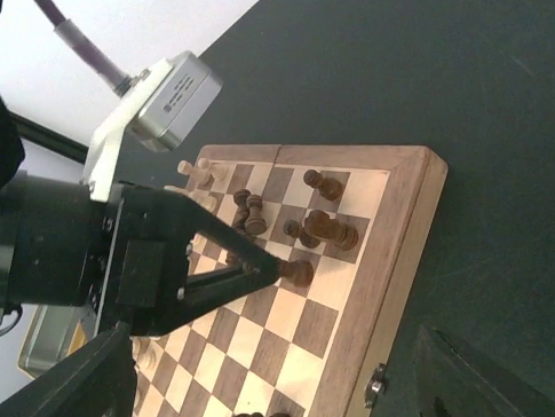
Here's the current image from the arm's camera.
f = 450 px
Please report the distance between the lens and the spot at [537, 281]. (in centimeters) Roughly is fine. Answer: 23 centimeters.
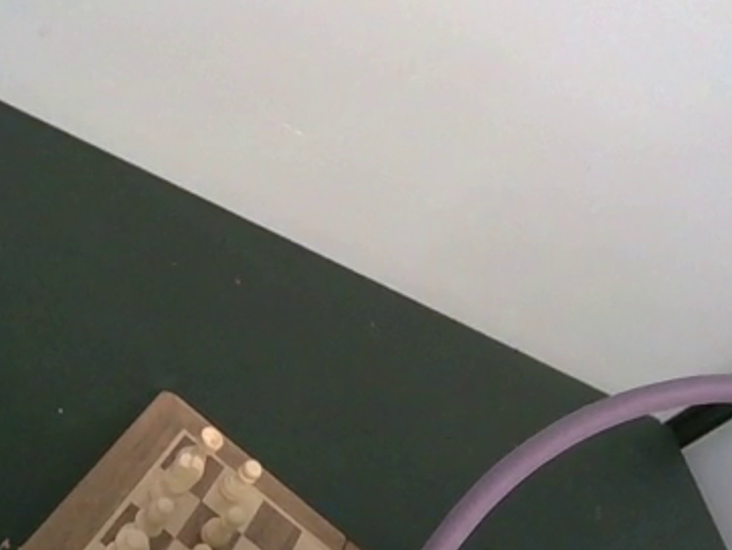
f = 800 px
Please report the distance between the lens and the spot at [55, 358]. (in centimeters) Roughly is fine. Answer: 45 centimeters.
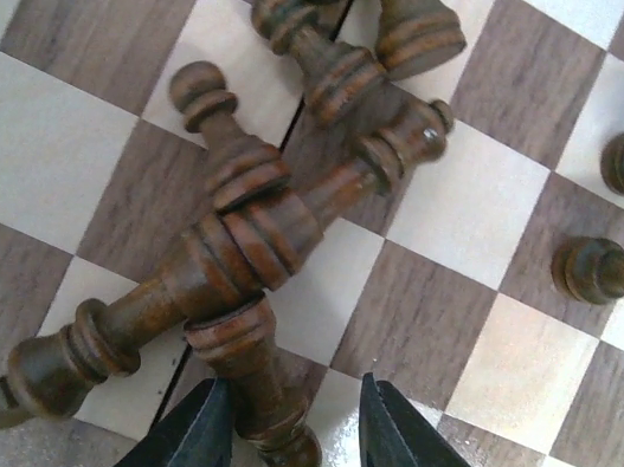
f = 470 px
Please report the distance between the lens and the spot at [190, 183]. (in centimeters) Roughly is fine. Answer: 9 centimeters.
